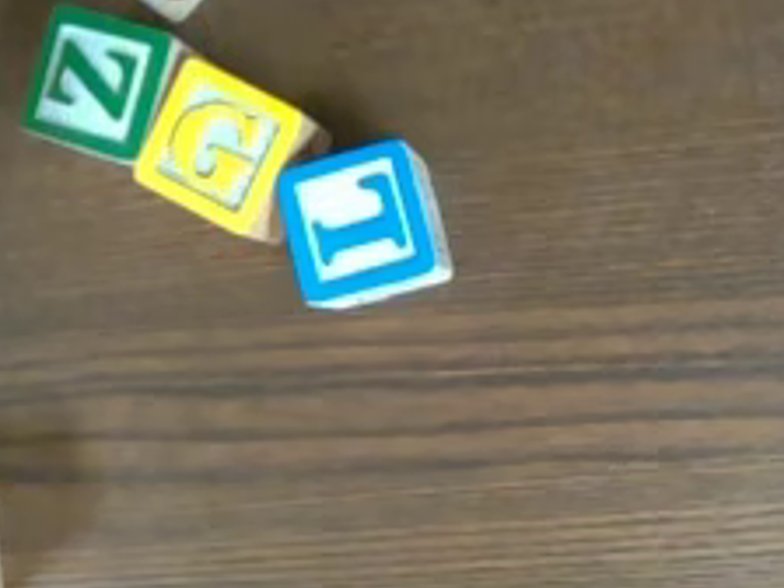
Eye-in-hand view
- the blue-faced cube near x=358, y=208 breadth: 3 cm
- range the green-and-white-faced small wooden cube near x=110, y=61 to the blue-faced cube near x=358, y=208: 7 cm
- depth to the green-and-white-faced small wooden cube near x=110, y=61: 26 cm
